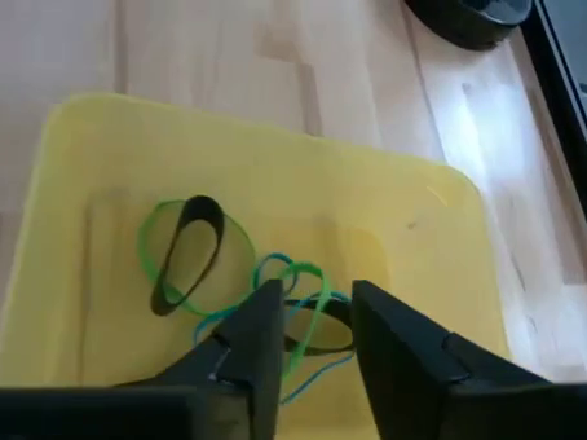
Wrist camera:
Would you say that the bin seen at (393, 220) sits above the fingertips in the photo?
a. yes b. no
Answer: a.
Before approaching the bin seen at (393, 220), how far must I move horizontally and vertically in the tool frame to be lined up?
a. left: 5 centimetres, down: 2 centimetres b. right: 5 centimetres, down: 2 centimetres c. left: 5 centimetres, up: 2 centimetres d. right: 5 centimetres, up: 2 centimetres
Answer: b.
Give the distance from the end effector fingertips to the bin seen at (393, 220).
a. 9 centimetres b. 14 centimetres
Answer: b.
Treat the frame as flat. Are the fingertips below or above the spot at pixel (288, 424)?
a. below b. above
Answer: b.
